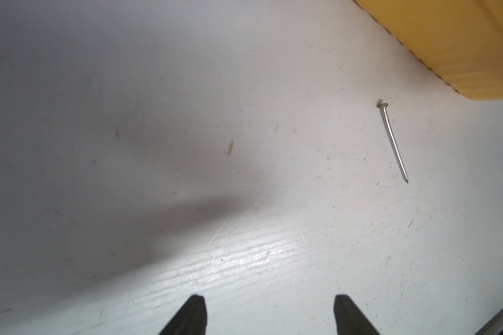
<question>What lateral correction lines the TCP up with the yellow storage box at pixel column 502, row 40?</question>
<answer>Roughly 12.6 centimetres to the right.</answer>
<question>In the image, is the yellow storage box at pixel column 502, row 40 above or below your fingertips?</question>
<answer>The yellow storage box at pixel column 502, row 40 appears above the fingertips in the image.</answer>
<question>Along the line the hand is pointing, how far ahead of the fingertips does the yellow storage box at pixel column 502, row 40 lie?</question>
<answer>The yellow storage box at pixel column 502, row 40 is 7.7 centimetres ahead.</answer>
